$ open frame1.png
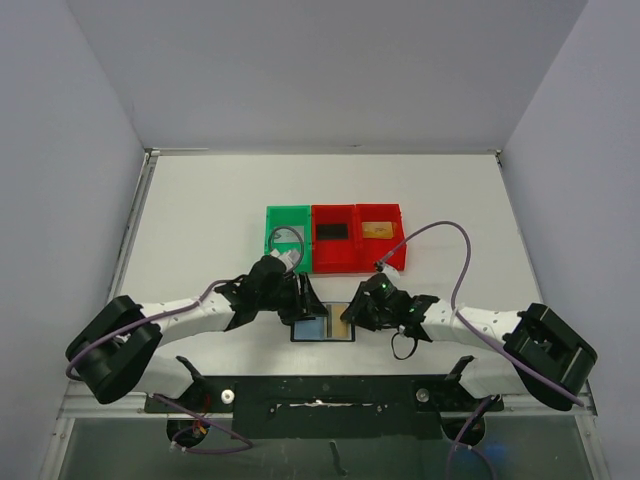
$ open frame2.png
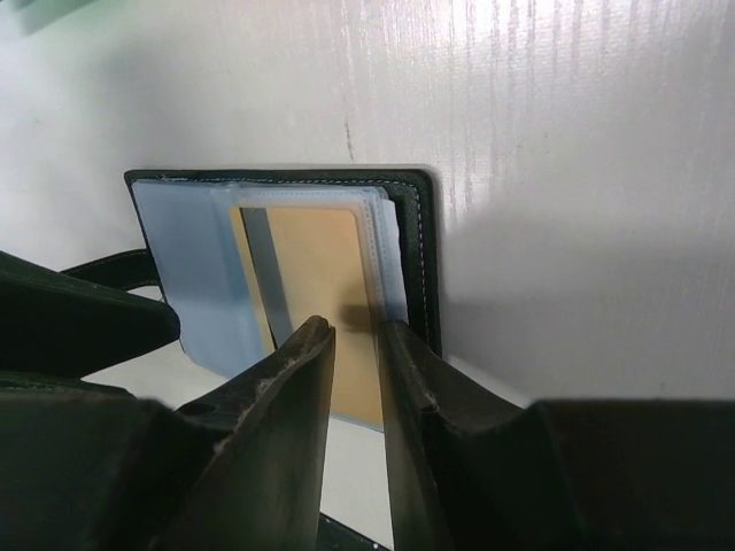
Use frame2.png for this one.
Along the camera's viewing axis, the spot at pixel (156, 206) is 190 millimetres out.
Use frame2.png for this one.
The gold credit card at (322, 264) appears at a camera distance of 148 millimetres.
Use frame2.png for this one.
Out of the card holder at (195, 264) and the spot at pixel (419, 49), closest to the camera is the spot at pixel (419, 49).
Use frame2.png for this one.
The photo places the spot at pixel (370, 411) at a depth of 167 millimetres.
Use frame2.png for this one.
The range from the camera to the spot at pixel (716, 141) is 91 millimetres.
